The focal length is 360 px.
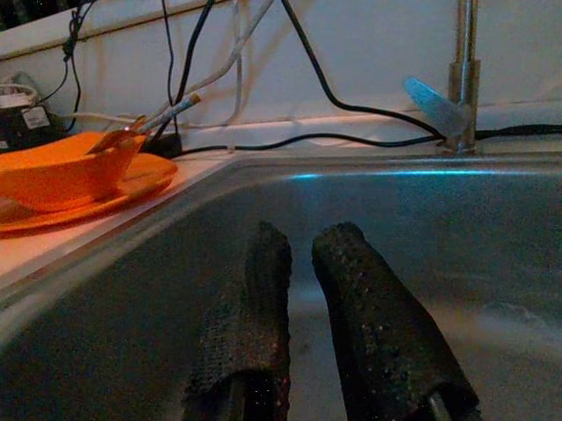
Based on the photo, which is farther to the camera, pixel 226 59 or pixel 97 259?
pixel 226 59

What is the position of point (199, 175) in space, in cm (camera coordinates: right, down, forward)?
(-9.3, -3.9, 41.8)

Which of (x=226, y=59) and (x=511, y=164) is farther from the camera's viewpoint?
(x=226, y=59)

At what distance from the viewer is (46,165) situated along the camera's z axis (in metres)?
0.302

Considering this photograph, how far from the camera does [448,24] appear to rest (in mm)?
341

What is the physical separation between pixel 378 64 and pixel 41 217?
38.2 cm

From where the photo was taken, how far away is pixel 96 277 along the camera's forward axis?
24.6cm

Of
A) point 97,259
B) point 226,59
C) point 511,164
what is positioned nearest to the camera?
point 97,259

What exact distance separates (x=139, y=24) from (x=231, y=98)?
0.554 feet

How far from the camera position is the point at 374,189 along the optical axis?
34.3 centimetres

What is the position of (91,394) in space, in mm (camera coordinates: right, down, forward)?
(-119, 119, 226)

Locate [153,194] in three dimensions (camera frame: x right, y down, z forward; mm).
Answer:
(-130, -15, 366)

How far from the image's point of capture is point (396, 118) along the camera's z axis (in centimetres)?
38.5

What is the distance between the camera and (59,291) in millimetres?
226

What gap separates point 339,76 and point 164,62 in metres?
0.251

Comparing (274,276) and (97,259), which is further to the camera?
(97,259)

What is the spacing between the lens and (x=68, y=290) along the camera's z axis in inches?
9.01

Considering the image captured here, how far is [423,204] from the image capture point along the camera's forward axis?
0.328 m

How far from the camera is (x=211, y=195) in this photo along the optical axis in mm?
353

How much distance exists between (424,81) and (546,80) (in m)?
0.108

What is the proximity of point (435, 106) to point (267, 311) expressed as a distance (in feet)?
0.987

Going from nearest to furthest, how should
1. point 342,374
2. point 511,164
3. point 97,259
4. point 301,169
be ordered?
point 342,374 → point 97,259 → point 511,164 → point 301,169

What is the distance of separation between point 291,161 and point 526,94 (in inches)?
9.59
